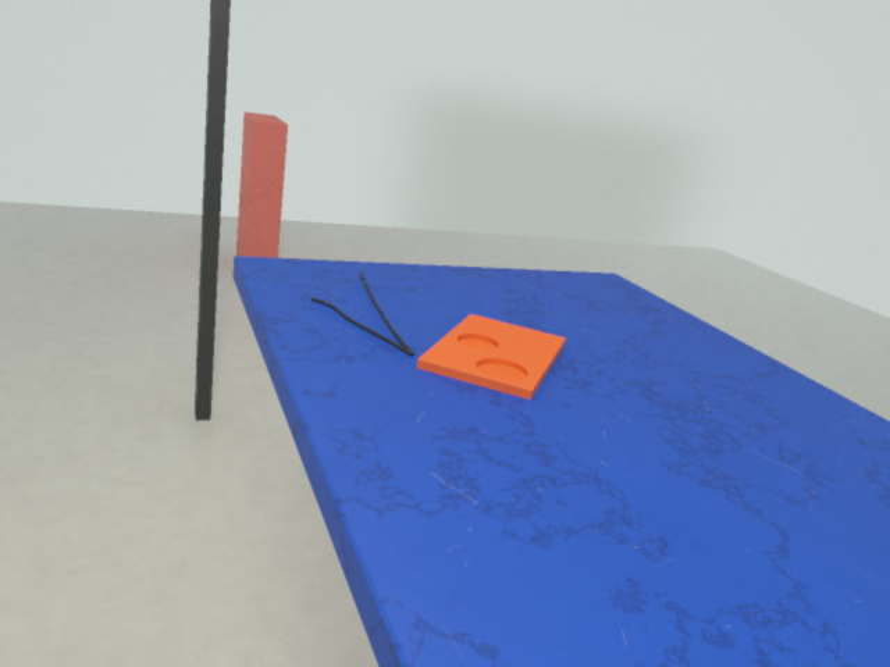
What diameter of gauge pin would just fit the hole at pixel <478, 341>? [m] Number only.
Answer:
0.041
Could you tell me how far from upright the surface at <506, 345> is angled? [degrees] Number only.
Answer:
90
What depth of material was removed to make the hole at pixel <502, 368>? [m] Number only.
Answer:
0.005
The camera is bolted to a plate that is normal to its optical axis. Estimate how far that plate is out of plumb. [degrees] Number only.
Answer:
20
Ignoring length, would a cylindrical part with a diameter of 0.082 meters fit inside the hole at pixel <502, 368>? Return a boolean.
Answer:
False
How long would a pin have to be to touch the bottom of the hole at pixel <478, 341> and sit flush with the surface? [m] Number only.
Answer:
0.005
